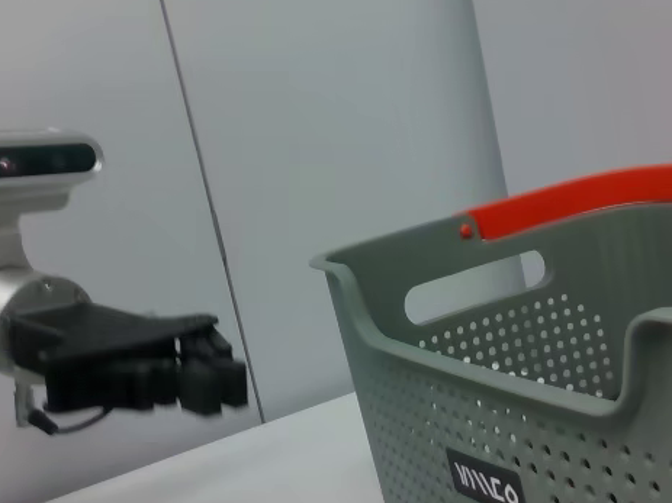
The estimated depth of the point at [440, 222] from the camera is 586 millimeters.
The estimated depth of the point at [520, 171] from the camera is 892 millimeters.
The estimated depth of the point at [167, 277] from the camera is 816 millimeters.
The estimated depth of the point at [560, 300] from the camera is 618 millimeters.
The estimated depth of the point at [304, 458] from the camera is 747 millimeters.
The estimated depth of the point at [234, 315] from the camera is 847 millimeters.
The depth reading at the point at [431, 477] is 443 millimeters.
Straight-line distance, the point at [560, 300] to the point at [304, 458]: 265 millimeters.
